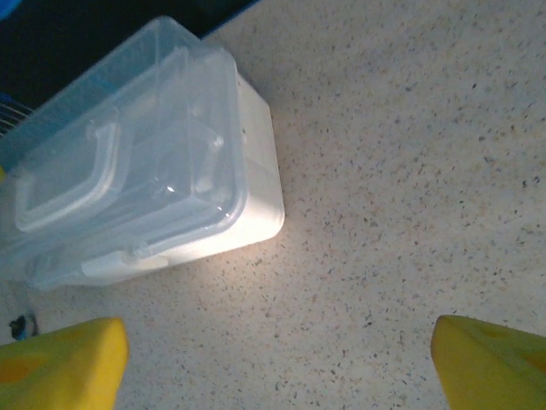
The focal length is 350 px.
In terms of distance to the camera, which is greater: the spot at (391,192) or the spot at (238,306)?
Answer:
the spot at (238,306)
In terms of distance to the camera, which is greater: the spot at (186,386) or the spot at (519,42)?
Answer:
the spot at (186,386)
In terms of distance to the camera, which is greater: the spot at (324,233) or the spot at (324,12)?
Answer:
the spot at (324,12)
How far is the spot at (157,242) from where the picture was taken in mm?
Answer:
249 mm
Checking: how far is the spot at (238,306) from the spot at (391,192) in mm?
Answer:
156 mm
